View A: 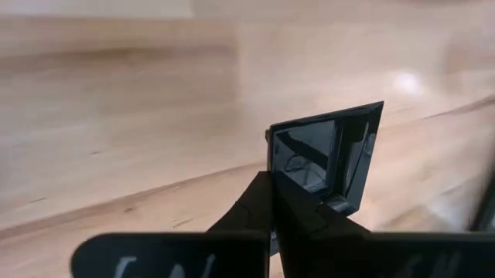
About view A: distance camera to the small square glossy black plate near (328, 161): 12.3 cm
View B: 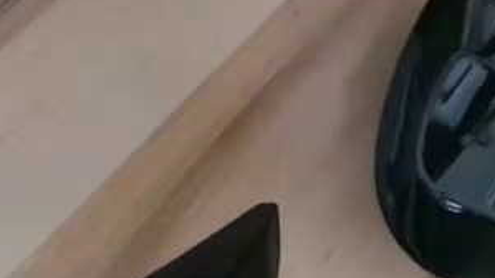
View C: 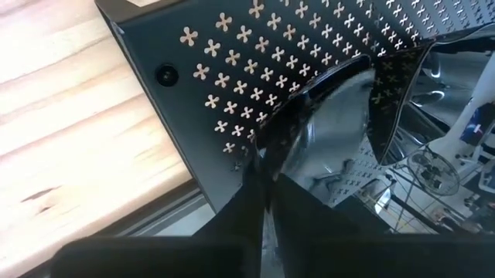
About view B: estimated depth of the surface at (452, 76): 13.2 cm
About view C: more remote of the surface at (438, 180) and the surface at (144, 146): the surface at (438, 180)
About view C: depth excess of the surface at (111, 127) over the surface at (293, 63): 10.7 cm
